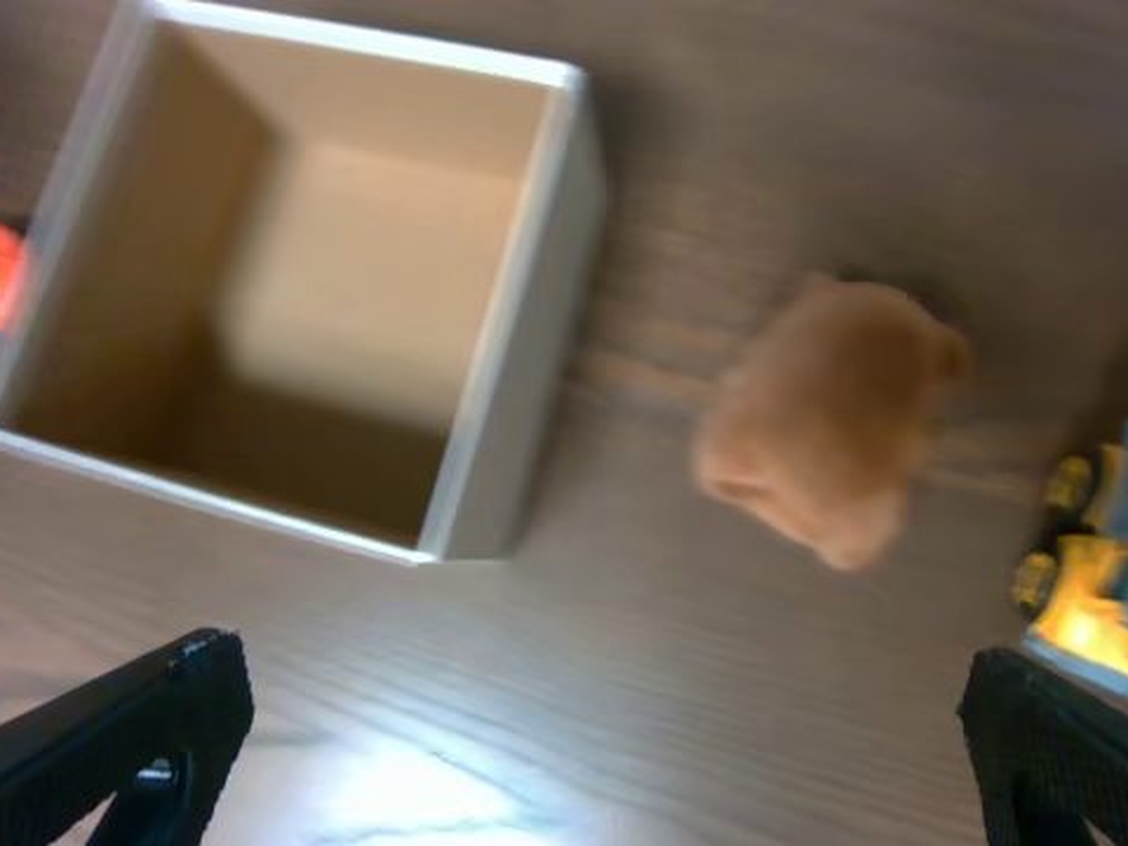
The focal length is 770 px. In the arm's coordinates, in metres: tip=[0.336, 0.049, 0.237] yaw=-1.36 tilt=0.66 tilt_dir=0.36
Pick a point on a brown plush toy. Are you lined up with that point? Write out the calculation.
Brown plush toy: at (818, 426)
Going straight down, the gripper lands at: (668, 625)
Error right in the picture ≈ 0.057 m
Error up in the picture ≈ 0.071 m
Picture right, in the arm's axes = (cos(yaw), sin(yaw)) = (cos(-1.36), sin(-1.36)) = (0.209, -0.978)
Picture up, in the arm's axes = (-sin(yaw), cos(yaw)) = (0.978, 0.209)
Move = error right × picture right + error up × picture up = 0.057 × (0.209, -0.978) + 0.071 × (0.978, 0.209) = (0.081, -0.041) m
Target = tip + move = (0.336, 0.049) + (0.081, -0.041) = (0.417, 0.008) m
Distance to move = √(0.081² + (-0.041)²) = 0.091 m
Lined up (within 0.02 m)? 0.091 ≥ 0.02, so no
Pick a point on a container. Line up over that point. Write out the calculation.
Container: at (280, 353)
Going straight down, the gripper lands at: (668, 625)
Error right in the picture ≈ -0.189 m
Error up in the picture ≈ 0.128 m
Picture right, in the arm's axes = (cos(yaw), sin(yaw)) = (cos(-1.36), sin(-1.36)) = (0.209, -0.978)
Picture up, in the arm's axes = (-sin(yaw), cos(yaw)) = (0.978, 0.209)
Move = error right × picture right + error up × picture up = -0.189 × (0.209, -0.978) + 0.128 × (0.978, 0.209) = (0.086, 0.212) m
Target = tip + move = (0.336, 0.049) + (0.086, 0.212) = (0.422, 0.261) m
Distance to move = √(0.086² + 0.212²) = 0.229 m
Lined up before moving (within 0.02 m)? 0.229 ≥ 0.02, so no
